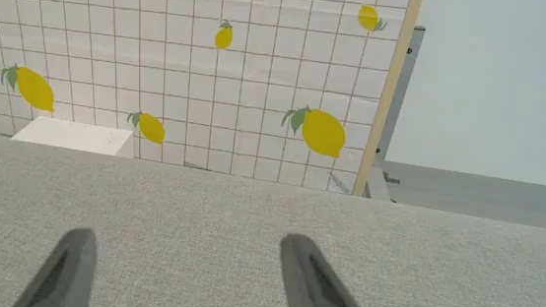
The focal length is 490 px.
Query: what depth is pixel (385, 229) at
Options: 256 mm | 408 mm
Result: 408 mm
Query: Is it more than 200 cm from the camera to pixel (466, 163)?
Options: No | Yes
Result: No
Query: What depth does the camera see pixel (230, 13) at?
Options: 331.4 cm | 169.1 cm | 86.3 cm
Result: 86.3 cm
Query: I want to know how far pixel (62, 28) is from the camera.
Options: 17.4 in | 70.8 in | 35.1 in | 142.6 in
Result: 35.1 in
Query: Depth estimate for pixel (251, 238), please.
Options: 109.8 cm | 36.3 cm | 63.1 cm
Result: 36.3 cm
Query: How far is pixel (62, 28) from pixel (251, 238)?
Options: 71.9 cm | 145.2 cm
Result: 71.9 cm
